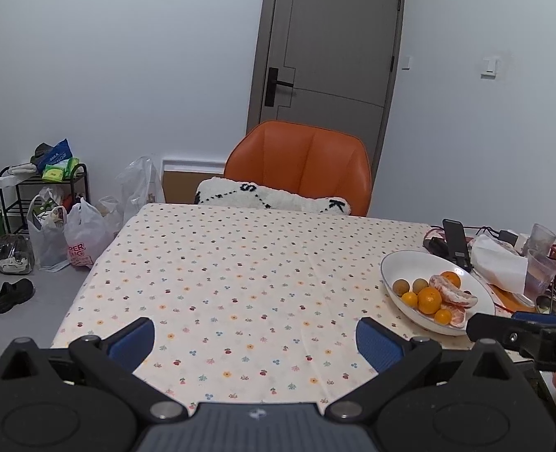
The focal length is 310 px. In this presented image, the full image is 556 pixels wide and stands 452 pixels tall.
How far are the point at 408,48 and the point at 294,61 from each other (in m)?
0.73

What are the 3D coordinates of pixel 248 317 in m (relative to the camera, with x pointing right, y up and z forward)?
(-0.036, -0.112, 0.364)

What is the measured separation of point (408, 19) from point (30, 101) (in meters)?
2.48

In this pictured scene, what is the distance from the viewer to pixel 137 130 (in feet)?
5.45

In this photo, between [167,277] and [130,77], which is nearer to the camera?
[167,277]

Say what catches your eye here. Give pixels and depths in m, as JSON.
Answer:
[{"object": "flower-dotted tablecloth", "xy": [239, 269], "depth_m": 0.459}]

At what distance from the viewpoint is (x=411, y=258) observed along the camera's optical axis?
0.50 m

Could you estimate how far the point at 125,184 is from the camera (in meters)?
1.51

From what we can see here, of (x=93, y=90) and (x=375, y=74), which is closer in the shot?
(x=93, y=90)

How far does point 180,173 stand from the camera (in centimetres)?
174.3

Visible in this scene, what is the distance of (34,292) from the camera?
4.022ft

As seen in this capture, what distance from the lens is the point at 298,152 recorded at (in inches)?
40.00

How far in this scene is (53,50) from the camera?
1.29 metres

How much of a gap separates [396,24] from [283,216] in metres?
1.77

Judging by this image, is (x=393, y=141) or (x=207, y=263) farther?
(x=393, y=141)

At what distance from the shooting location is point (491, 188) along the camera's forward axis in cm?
103.8

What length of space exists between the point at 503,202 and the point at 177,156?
1.74 metres

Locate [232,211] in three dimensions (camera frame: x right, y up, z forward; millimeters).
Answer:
(-98, 31, 650)
